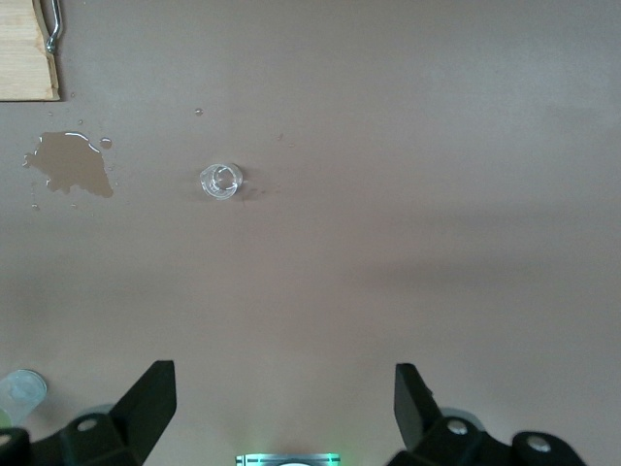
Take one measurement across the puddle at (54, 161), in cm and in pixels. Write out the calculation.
Physical span: about 11.7 cm
Opposite edges: (25, 158), (104, 166)
Span in pixels = sqrt((104 - 25)^2 + (166 - 158)^2) = 79 px
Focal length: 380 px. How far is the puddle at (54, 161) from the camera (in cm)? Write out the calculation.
Depth = focal length * physical span / span in pixels = 380 * 11.7 / 79 = 56.3 cm
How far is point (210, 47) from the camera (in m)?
0.523
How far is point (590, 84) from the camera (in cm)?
55.1
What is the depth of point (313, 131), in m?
0.557
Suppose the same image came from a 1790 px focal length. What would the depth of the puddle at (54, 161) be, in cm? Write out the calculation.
Depth = focal length * physical span / span in pixels = 1790 * 11.7 / 79 = 265.1 cm
